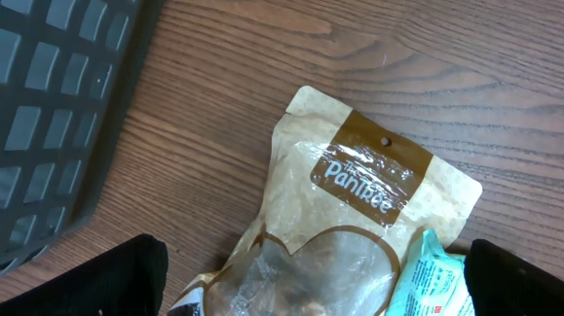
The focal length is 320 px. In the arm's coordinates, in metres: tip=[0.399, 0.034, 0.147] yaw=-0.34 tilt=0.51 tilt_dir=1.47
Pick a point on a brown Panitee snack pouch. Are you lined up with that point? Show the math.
Brown Panitee snack pouch: pixel (362, 190)
Where the gripper would land: (334, 197)
Error right in the picture ≈ 0.019 m
Error up in the picture ≈ 0.006 m
Picture right, in the arm's axes = (cos(yaw), sin(yaw)) = (cos(-0.34), sin(-0.34)) = (0.943, -0.333)
Picture up, in the arm's axes = (-sin(yaw), cos(yaw)) = (0.333, 0.943)
Move = error right × picture right + error up × picture up = 0.019 × (0.943, -0.333) + 0.006 × (0.333, 0.943) = (0.020, -0.001) m
Target = tip + move = (0.399, 0.034) + (0.020, -0.001) = (0.419, 0.033) m
Length of the move = √(0.020² + (-0.001)²) = 0.02002 m
Lined up (within 0.02 m)? 0.02002 ≥ 0.02, so no
